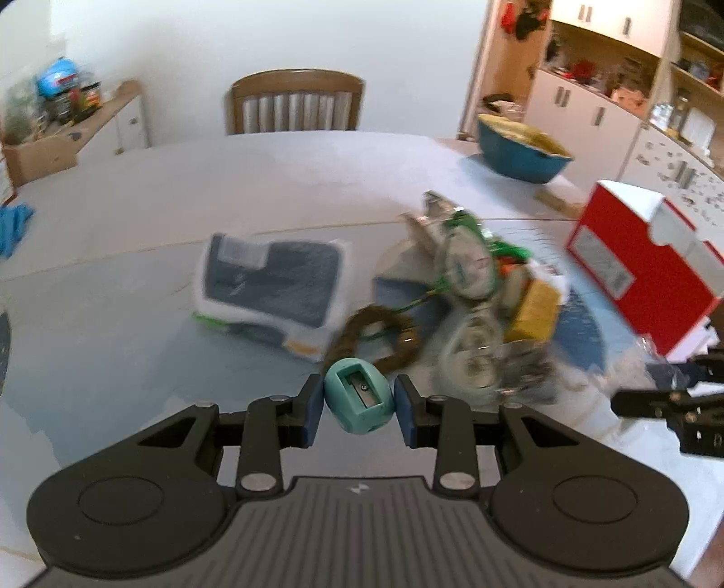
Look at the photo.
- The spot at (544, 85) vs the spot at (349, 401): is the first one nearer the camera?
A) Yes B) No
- B) No
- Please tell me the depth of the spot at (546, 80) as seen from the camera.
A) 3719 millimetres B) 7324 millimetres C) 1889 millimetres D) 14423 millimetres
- C) 1889 millimetres
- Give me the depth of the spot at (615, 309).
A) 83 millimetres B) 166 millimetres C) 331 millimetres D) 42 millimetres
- C) 331 millimetres
